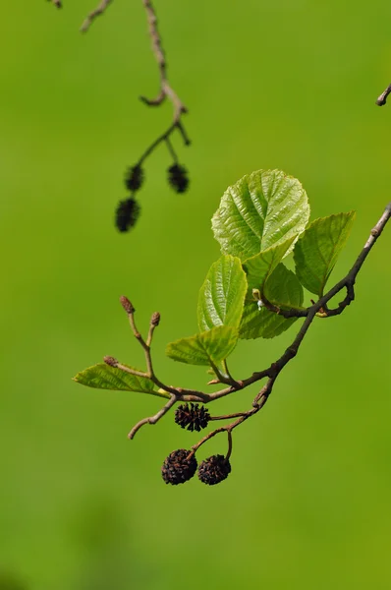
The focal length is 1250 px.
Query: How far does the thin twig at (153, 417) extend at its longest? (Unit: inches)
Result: 0.9 inches
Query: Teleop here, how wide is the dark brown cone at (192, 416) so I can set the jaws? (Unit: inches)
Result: 0.4 inches
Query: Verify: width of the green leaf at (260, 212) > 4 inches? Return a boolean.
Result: False
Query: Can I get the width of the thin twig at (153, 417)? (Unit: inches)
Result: 0.1 inches
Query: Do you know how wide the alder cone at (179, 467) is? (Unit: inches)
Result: 0.5 inches
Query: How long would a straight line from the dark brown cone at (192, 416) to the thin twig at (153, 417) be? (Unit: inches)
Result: 1.7 inches
